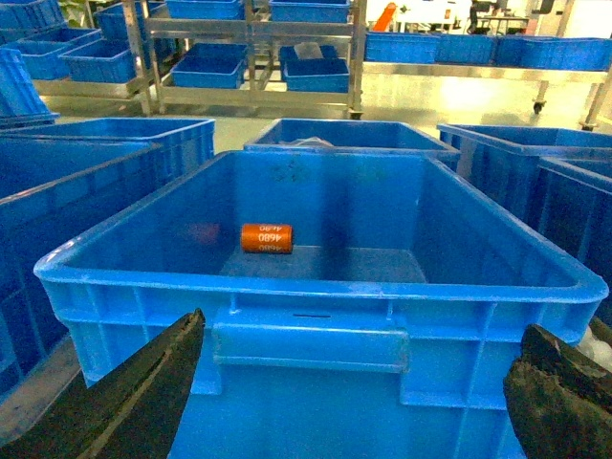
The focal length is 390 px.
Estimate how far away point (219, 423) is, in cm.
24.8
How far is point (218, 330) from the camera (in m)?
0.204
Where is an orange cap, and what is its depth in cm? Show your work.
Location: (267, 237)
Endpoints: (240, 237), (292, 239)
Span in pixels = sqrt((292 - 240)^2 + (239 - 237)^2) = 52 px
Physical span ≈ 8.1 cm
Depth = focal length * physical span / span in pixels = 390 * 8.1 / 52 = 60.8 cm
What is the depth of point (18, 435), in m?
0.282
